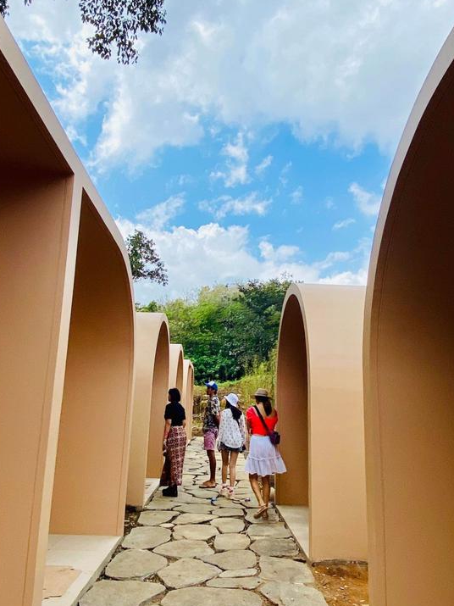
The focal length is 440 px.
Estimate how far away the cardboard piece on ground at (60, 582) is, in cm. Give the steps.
Endpoints: (44, 577), (77, 577)
Real size ≈ 26.6 cm
Size in the image = 77 - 44 = 33 px
Distance = focal length × real size / size in the image = 440 × 26.6 / 33 = 354.7 cm
